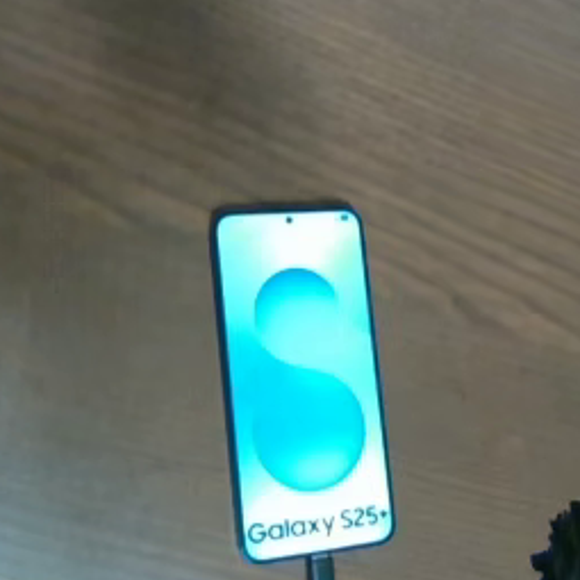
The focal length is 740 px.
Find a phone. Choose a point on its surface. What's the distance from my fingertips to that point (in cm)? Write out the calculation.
Where the fingertips would meet: at (187, 548), depth ≈ 9.5 cm
Phone: at (292, 278), depth ≈ 34.4 cm
Ahead = object depth - fingertip depth = 34.4 - 9.5 = 24.9 cm
Right of the fingertips ≈ 4.6 cm
Down from the fingertips ≈ -3.8 cm
Straight-line distance = √(ahead² + right² + down²) = √(24.9² + 4.6² + (-3.8)²) = 25.6 cm
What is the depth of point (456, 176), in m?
0.38
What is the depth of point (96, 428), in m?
0.32
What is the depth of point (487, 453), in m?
0.37
